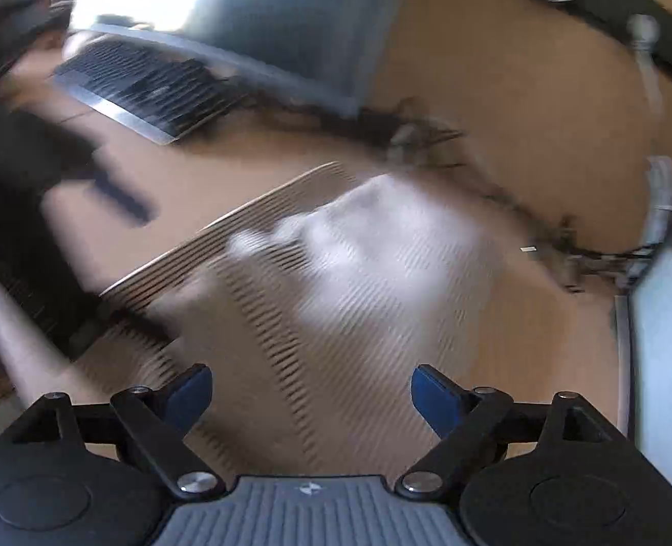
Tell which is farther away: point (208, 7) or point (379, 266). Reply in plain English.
Point (208, 7), I'd say.
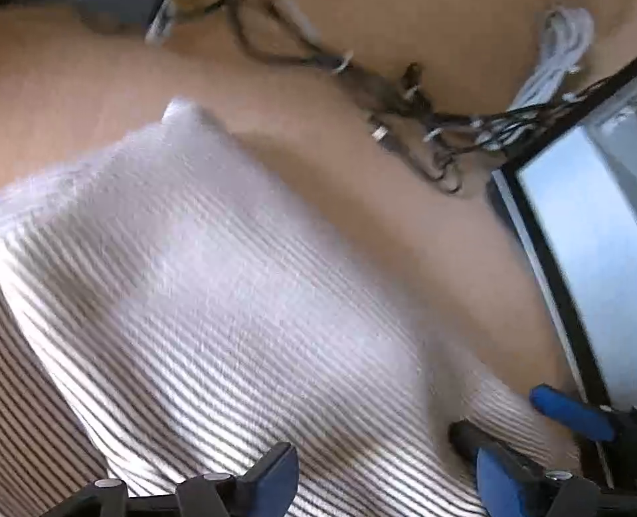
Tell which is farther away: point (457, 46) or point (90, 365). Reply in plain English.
Point (457, 46), I'd say.
